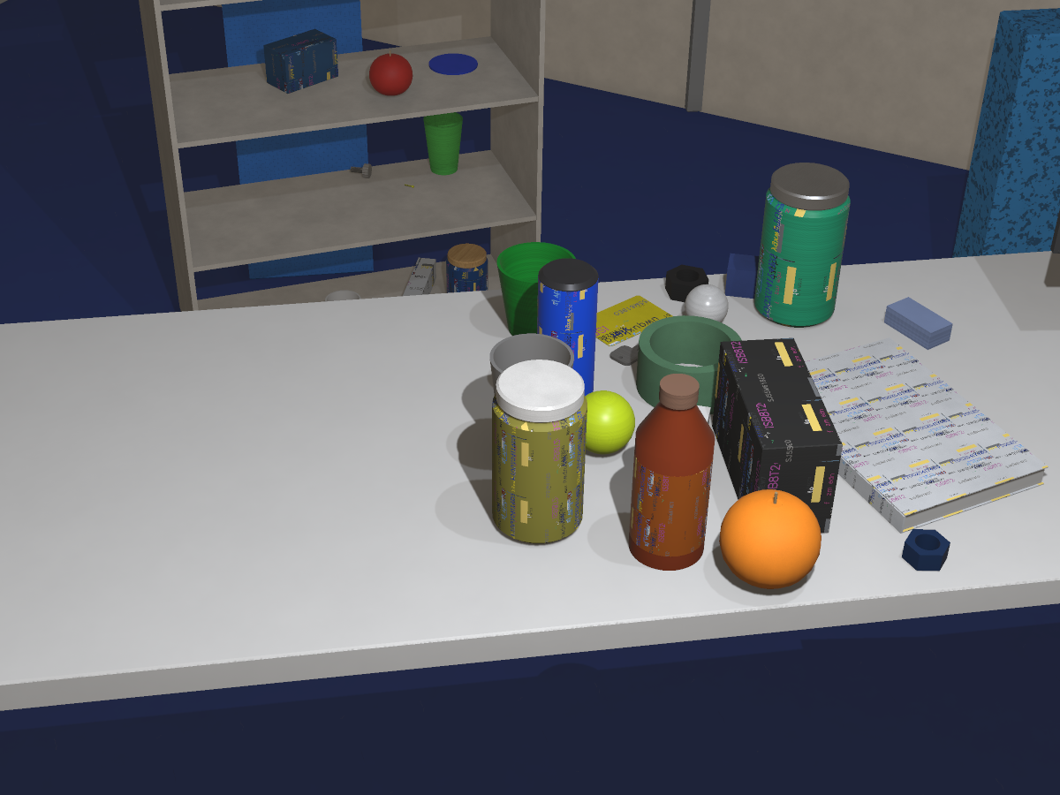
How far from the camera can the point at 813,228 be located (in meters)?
1.50

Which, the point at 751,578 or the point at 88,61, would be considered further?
the point at 88,61

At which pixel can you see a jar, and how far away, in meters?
[538,450], 1.240 meters

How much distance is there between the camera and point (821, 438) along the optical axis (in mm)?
1270

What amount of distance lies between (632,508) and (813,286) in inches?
15.23

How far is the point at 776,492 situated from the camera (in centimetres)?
122.8

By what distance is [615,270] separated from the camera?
11.271 ft

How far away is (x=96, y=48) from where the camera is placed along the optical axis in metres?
4.37

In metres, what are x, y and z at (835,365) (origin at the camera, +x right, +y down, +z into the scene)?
(0.286, -0.030, 1.487)

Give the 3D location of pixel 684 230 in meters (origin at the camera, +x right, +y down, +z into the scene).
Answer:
(0.348, -0.377, 3.585)

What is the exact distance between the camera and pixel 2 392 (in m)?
1.47

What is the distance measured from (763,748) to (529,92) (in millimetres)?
1301

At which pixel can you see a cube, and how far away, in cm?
(742, 276), 160.6 cm

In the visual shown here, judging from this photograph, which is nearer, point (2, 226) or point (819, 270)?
point (819, 270)

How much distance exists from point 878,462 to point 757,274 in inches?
11.38

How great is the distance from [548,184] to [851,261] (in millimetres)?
742

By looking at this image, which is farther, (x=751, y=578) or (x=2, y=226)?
(x=2, y=226)

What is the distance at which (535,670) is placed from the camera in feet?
8.05

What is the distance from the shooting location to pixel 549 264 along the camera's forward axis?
4.612 ft
